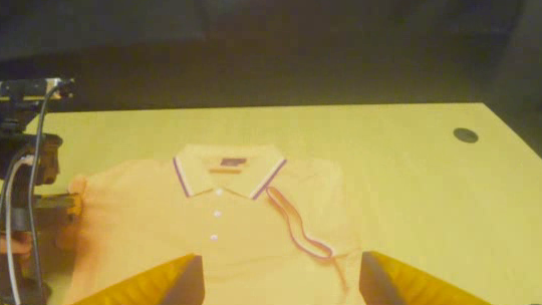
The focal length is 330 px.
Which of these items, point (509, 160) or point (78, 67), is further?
point (78, 67)

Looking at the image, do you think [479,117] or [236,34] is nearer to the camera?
[236,34]

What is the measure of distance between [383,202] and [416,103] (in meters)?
0.347

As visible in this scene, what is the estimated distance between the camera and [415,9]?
19.47 inches

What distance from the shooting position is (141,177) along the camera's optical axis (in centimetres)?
46.1

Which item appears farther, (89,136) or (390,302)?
(89,136)

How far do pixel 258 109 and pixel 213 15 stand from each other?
237 millimetres

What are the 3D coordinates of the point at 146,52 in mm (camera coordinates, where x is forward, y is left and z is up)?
(567, 248, 218)

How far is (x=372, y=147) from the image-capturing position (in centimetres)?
53.9

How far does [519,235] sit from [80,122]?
0.857 meters

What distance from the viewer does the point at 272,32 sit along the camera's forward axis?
0.541m

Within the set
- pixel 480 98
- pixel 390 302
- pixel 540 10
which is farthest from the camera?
pixel 480 98

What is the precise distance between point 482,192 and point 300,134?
13.34 inches

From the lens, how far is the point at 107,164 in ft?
1.666

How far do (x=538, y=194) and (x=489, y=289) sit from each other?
243 millimetres

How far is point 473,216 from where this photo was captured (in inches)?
15.33

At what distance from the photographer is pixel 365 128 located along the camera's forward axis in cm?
58.7

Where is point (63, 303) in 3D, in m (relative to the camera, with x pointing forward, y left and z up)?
(0.280, 0.247, -0.210)

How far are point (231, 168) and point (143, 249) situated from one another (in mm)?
197

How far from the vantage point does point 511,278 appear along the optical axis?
29.2 cm

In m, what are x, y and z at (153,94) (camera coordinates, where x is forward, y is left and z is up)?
(0.639, 0.253, 0.136)

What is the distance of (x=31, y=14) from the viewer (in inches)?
19.02

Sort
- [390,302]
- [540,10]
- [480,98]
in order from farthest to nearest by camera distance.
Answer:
[480,98] > [540,10] > [390,302]
